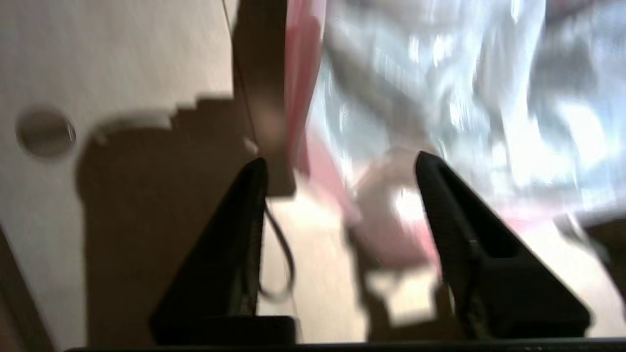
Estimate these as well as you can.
Distance from the surface at column 39, row 287 to the surface at column 137, row 236? Round it.
It comes to 14 centimeters.
From the viewpoint of this shot, is the surface at column 238, row 157 under 22 centimeters away?
nope
90 centimeters — is the surface at column 158, row 164 closer than that to the camera?
yep
Does the surface at column 39, row 287 or the surface at column 131, row 27 sit farther from the camera?
It would be the surface at column 39, row 287.
How far does the surface at column 18, row 53 lie from the point of view of this shot? Round it.
It's roughly 33 centimeters from the lens.
What is the depth value of the surface at column 215, row 91? Round it.
Approximately 36 centimeters.
